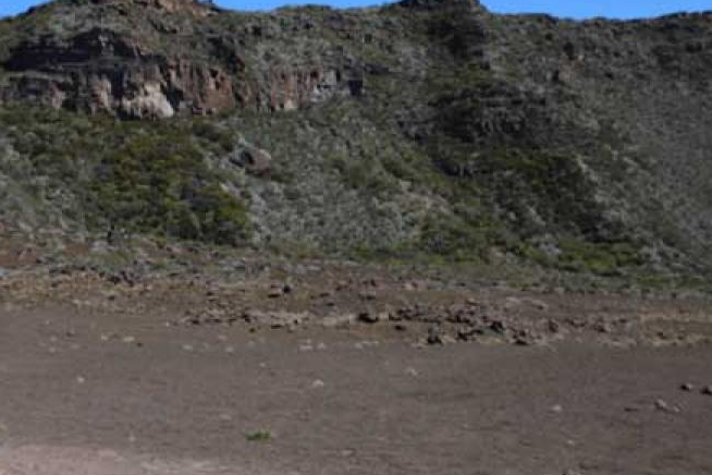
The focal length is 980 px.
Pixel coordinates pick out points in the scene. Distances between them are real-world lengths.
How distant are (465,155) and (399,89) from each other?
8939mm

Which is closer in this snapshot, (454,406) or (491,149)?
(454,406)

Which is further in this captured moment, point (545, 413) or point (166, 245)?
point (166, 245)

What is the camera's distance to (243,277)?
3737 centimetres

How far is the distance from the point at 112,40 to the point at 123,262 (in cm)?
2837

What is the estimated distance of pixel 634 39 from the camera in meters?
83.7

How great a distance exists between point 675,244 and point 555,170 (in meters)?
8.79

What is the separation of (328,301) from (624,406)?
14817mm

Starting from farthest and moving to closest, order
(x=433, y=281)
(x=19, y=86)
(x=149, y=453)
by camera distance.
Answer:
(x=19, y=86), (x=433, y=281), (x=149, y=453)

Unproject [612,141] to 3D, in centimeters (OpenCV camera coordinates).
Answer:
(1641, -644, 6805)

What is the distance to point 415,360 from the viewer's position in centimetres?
2029

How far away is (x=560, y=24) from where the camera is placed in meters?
82.2

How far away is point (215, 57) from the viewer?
221 ft

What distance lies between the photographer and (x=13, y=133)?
2219 inches

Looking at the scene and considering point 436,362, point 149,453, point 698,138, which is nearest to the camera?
point 149,453

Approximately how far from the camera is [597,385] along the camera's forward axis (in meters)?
17.7

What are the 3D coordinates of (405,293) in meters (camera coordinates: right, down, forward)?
(1.57, 1.88, 34.37)

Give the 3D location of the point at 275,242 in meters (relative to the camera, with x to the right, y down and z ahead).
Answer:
(-4.26, 0.25, 51.58)

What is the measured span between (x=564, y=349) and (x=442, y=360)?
3.70 meters

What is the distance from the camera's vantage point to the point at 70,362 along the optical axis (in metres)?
17.9

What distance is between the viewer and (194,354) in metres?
19.7

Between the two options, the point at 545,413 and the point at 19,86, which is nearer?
the point at 545,413

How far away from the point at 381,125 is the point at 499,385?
52.0 meters
